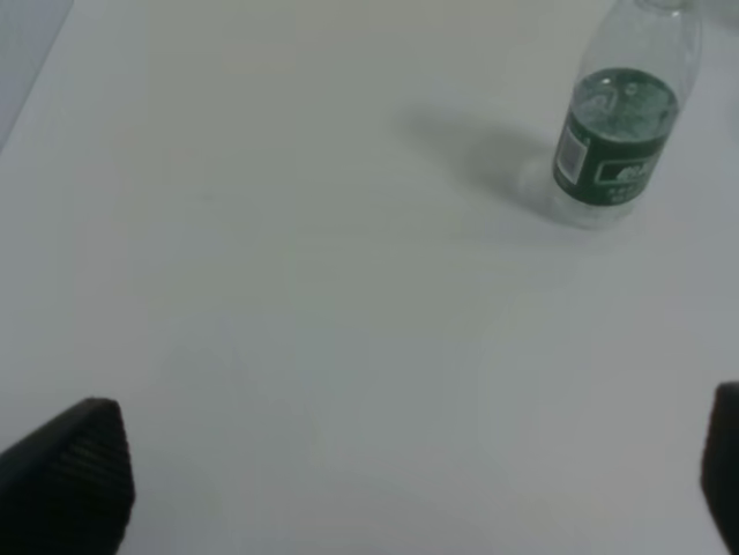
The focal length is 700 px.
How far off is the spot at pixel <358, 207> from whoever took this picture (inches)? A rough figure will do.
Approx. 17in
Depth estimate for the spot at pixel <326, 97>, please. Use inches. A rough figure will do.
Approx. 20in
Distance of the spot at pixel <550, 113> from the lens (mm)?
Approx. 488mm
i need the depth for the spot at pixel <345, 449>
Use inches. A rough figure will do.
Approx. 13in
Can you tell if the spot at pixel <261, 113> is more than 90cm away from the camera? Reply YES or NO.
NO
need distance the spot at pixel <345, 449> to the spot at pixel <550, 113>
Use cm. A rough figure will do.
Approx. 28cm
